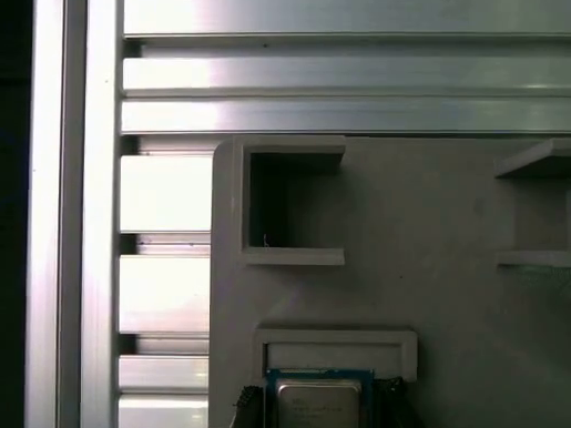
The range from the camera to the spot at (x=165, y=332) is 0.17 meters.
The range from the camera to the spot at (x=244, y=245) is 0.13 meters.
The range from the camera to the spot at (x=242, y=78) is 0.18 meters.
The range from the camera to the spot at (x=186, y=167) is 0.18 meters.
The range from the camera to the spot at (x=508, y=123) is 0.17 meters.
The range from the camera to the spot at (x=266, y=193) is 0.16 meters.
